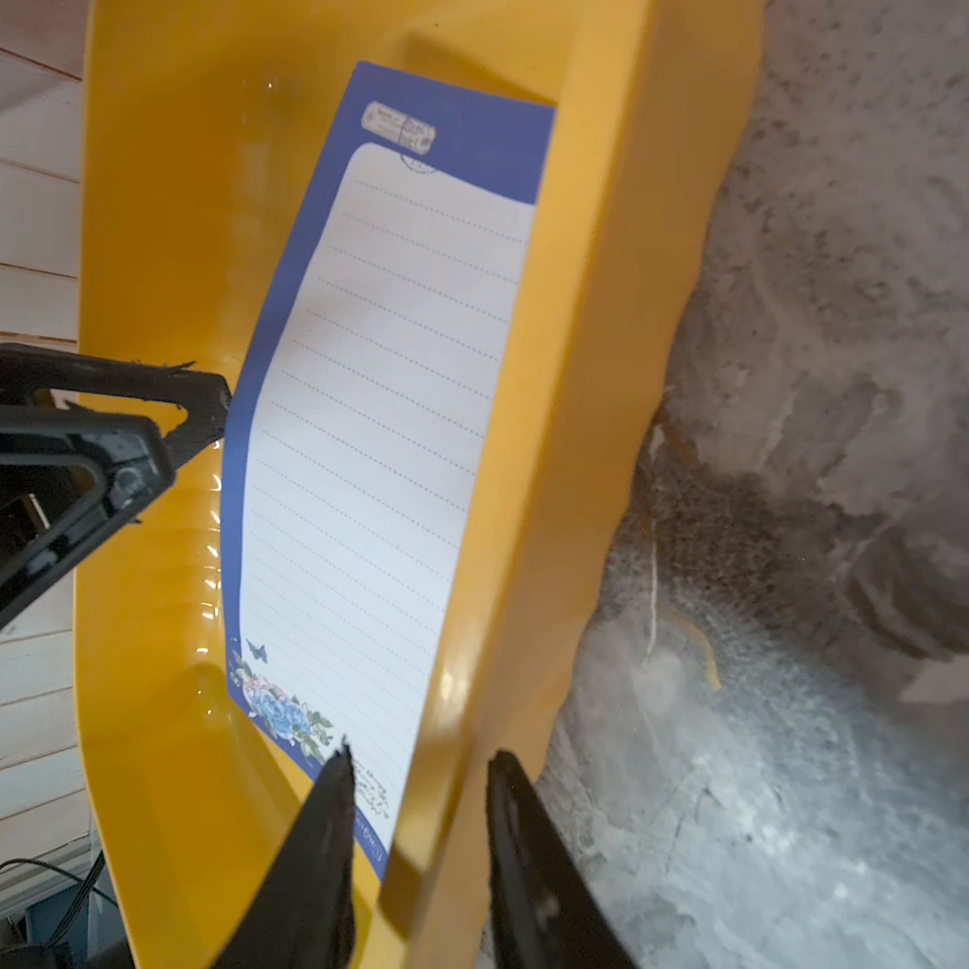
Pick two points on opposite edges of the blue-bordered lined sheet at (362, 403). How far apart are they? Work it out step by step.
Actual span ≈ 21.5 cm
Endpoints: (283, 748), (436, 82)
Span in pixels = √((436 - 283)² + (748 - 82)²) = 683 px
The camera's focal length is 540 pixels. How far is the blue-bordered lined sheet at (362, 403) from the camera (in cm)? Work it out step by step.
Depth = focal length × actual span / span in pixels = 540 × 21.5 / 683 = 17.0 cm
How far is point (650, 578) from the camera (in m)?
0.126
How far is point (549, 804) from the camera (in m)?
0.150
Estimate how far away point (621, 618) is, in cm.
13.2
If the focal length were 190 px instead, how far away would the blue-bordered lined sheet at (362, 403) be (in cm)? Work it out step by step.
Depth = focal length × actual span / span in pixels = 190 × 21.5 / 683 = 6.0 cm
